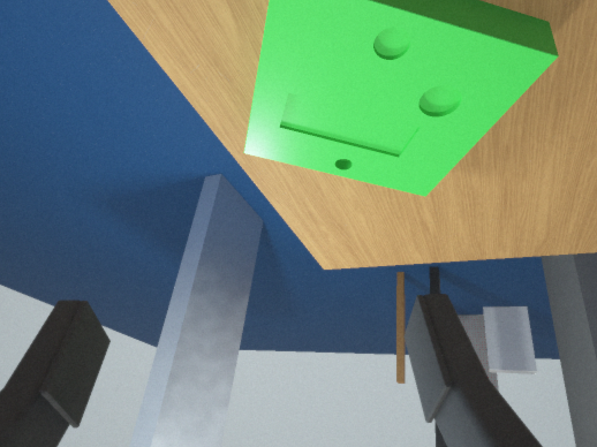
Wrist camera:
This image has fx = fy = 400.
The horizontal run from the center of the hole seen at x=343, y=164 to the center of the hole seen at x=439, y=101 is 0.117 m.
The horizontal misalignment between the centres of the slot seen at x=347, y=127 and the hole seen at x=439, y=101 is 0.083 m.
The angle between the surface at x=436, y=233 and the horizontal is 0 deg.
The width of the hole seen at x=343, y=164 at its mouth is 0.018 m.
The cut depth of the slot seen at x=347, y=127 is 0.004 m.
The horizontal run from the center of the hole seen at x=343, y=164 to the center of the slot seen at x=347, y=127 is 0.054 m.
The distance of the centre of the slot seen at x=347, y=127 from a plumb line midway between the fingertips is 0.183 m.
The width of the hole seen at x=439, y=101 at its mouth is 0.034 m.
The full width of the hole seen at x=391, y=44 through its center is 0.027 m.
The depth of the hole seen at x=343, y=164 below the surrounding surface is 0.013 m.
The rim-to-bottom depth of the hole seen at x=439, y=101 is 0.005 m.
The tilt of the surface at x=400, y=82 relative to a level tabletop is 0 deg.
